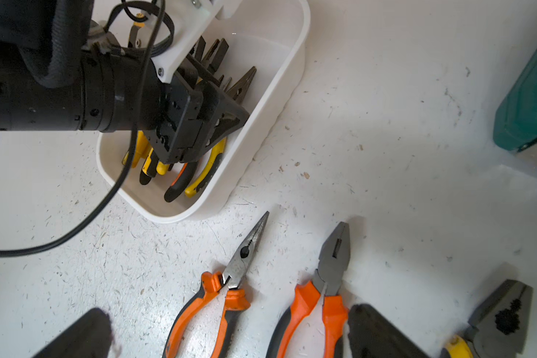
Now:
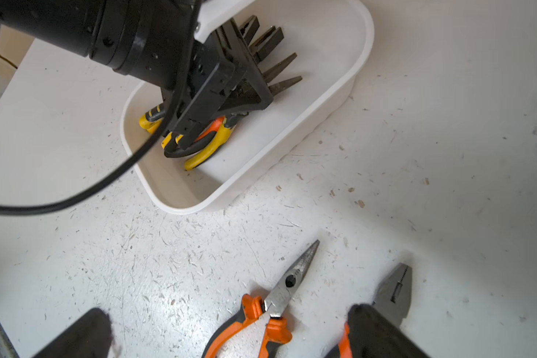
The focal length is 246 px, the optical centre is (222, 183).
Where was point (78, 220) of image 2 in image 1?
[53, 227]
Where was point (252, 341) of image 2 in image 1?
[216, 318]
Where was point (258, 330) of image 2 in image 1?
[220, 306]
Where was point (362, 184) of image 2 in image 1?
[306, 158]
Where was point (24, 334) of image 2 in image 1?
[2, 345]
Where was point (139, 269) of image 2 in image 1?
[110, 265]
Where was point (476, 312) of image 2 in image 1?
[411, 259]
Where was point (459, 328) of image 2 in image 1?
[397, 276]
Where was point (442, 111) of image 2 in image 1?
[369, 85]
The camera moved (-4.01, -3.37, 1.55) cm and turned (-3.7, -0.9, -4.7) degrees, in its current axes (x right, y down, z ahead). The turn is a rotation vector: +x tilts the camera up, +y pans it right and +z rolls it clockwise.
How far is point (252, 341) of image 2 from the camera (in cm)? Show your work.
Match in image 1: (216, 318)
Lens distortion: small, but non-square pixels can throw off triangulation
Depth by eye ≈ 23.2 cm
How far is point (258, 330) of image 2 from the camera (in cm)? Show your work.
Match in image 1: (220, 306)
Lens distortion: small, but non-square pixels can throw off triangulation
Depth by eye ≈ 23.3 cm
